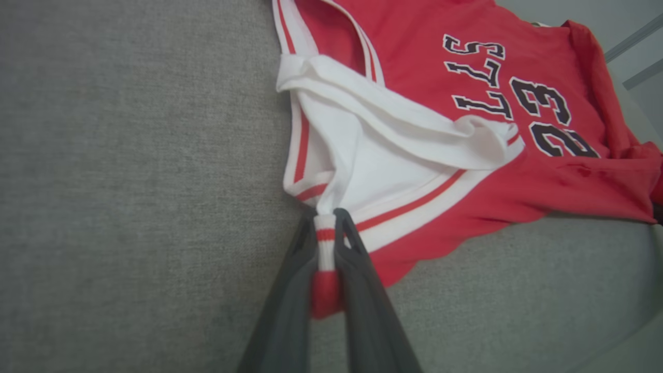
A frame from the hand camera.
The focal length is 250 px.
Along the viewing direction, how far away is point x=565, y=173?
18.6 cm
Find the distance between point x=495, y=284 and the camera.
14.9 cm
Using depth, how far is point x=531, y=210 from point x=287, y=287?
18.3 cm
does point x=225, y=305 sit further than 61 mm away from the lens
Yes
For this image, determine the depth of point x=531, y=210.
17.1 cm
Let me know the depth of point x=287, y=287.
6.7 cm
